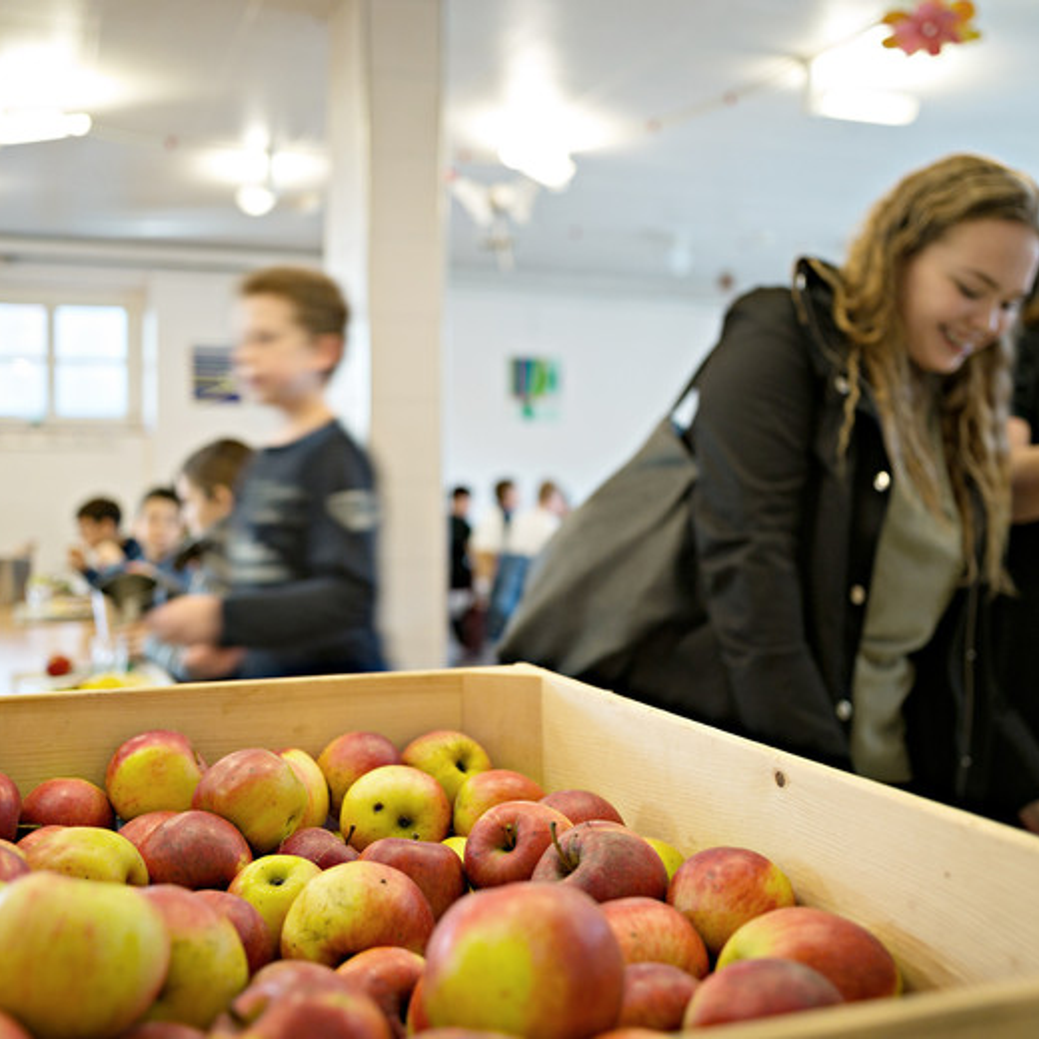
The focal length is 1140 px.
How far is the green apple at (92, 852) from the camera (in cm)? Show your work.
Edge pixels: (20, 846), (144, 861)
Actual span: about 8.3 cm
Span in the image = sqrt((144 - 20)^2 + (861 - 846)^2) = 125 px
Distance from the camera = focal length * actual span / span in the image = 1140 * 8.3 / 125 = 75.7 cm
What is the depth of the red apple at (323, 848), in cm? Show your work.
Edge pixels: (290, 835), (355, 860)
Actual span: about 5.1 cm
Span in the image = sqrt((355 - 290)^2 + (860 - 835)^2) = 70 px
Distance from the camera = focal length * actual span / span in the image = 1140 * 5.1 / 70 = 83.1 cm
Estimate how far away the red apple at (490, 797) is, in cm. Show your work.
Edge pixels: (452, 831), (541, 787)
Actual span: about 8.1 cm
Span in the image = sqrt((541 - 452)^2 + (831 - 787)^2) = 99 px
Distance from the camera = focal length * actual span / span in the image = 1140 * 8.1 / 99 = 93.3 cm
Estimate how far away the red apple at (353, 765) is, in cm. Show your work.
Edge pixels: (330, 805), (399, 751)
Actual span: about 7.5 cm
Span in the image = sqrt((399 - 330)^2 + (805 - 751)^2) = 88 px
Distance from the camera = focal length * actual span / span in the image = 1140 * 7.5 / 88 = 97.2 cm
